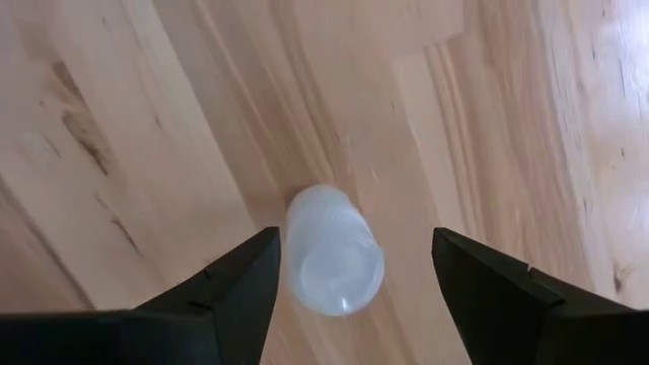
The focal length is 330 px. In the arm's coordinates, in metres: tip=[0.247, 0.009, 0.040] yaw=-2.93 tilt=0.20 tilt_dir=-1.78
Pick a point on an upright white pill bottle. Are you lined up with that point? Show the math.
Upright white pill bottle: pixel (333, 251)
Going straight down, the gripper lands at: (353, 223)
Error right in the image ≈ -0.008 m
Error up in the image ≈ -0.009 m
Image right, in the arm's axes = (cos(yaw), sin(yaw)) = (cos(-2.93), sin(-2.93)) = (-0.978, -0.210)
Image up, in the arm's axes = (-sin(yaw), cos(yaw)) = (0.210, -0.978)
Move = error right × image right + error up × image up = -0.008 × (-0.978, -0.210) + (-0.009) × (0.210, -0.978) = (0.006, 0.010) m
New position = tip + move = (0.247, 0.009) + (0.006, 0.010) = (0.253, 0.019) m
Length of the move = √(0.006² + 0.010²) = 0.012 m
Lined up (within 0.02 m)? 0.012 < 0.02, so yes
